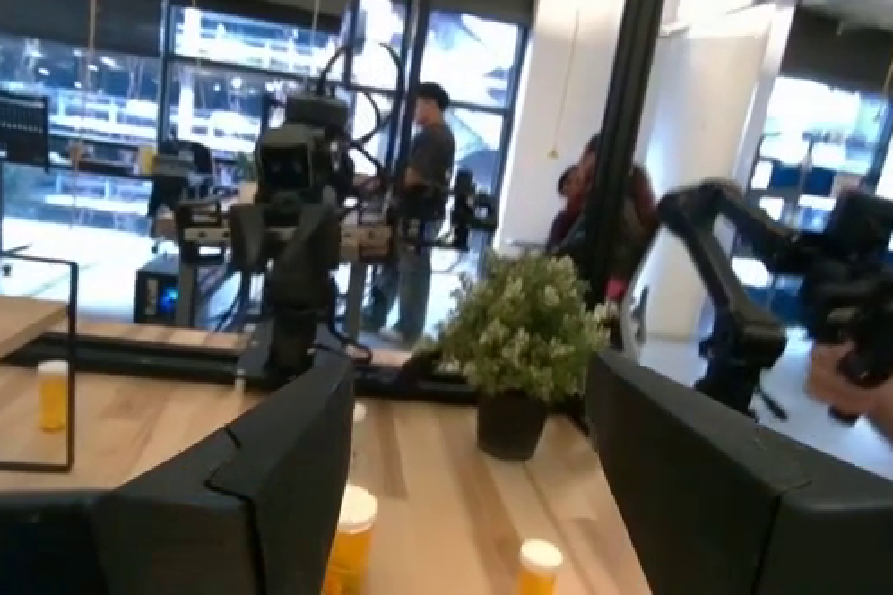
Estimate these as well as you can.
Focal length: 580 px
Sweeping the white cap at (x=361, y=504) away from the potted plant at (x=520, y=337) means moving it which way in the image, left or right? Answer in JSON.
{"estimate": "left"}
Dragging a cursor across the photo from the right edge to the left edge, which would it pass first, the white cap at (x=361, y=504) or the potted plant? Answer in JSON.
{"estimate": "the potted plant"}
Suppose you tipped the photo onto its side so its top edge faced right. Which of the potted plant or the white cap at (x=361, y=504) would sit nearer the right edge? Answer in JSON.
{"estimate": "the potted plant"}
